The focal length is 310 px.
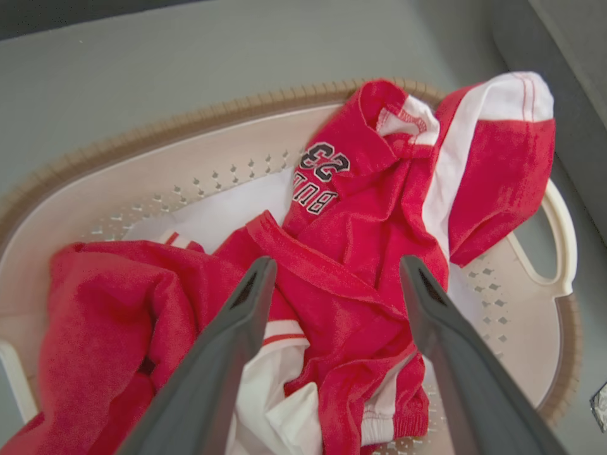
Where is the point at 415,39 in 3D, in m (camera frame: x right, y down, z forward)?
(0.159, -0.268, 0.433)

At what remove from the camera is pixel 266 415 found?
0.155 meters

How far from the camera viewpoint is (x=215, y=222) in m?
0.238

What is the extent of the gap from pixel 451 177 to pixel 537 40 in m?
0.260

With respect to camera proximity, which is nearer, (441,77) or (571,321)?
(571,321)

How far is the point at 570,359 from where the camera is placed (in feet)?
0.529

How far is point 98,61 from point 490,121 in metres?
0.376

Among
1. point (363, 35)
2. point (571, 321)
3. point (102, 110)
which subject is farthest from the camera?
point (363, 35)

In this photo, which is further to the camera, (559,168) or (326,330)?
(559,168)

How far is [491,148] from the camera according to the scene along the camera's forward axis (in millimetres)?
179

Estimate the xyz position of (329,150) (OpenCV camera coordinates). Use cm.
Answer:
(1.8, -5.2, 21.1)

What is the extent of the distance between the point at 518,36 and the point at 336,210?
0.329 meters

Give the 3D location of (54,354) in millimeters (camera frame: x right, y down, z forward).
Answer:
(-116, 59, 146)

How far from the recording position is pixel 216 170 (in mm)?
217

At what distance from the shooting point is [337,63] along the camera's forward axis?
15.62 inches

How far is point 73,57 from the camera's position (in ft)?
1.092

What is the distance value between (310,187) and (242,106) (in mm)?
71

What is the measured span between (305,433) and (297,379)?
3.1cm

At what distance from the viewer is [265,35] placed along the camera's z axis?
1.266 feet

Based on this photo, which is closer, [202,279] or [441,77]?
[202,279]

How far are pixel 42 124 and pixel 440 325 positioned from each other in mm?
388

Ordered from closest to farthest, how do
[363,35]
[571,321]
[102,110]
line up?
[571,321] < [102,110] < [363,35]

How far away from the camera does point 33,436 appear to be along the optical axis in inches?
5.17
